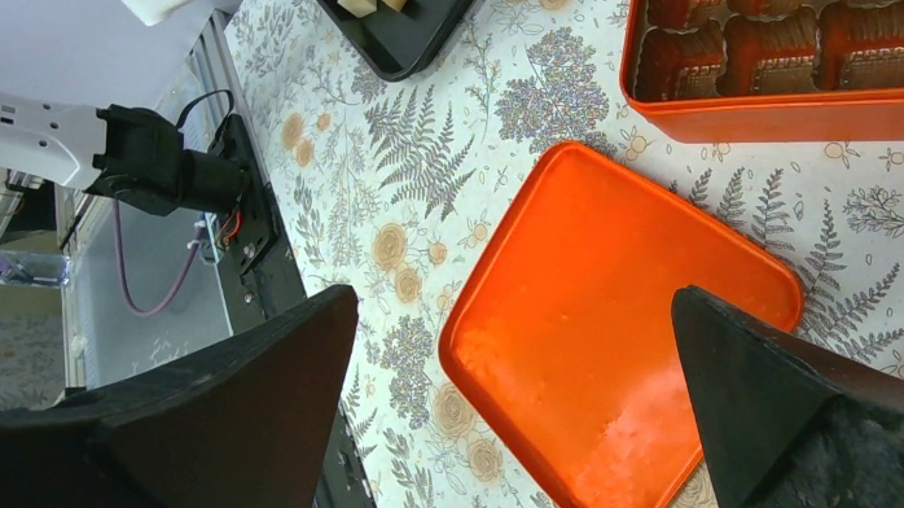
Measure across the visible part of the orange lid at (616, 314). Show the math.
Real size ≈ 18.9 cm
Opposite edges: (517, 456), (692, 207)
Size in pixels = √((692 - 517)² + (456 - 207)²) = 304 px
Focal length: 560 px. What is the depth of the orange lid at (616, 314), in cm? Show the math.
Depth = focal length × real size / size in pixels = 560 × 18.9 / 304 = 34.8 cm
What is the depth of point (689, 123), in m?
0.293
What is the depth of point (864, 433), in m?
0.068
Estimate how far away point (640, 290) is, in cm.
32.7
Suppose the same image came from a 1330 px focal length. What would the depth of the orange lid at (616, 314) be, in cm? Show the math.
Depth = focal length × real size / size in pixels = 1330 × 18.9 / 304 = 82.7 cm
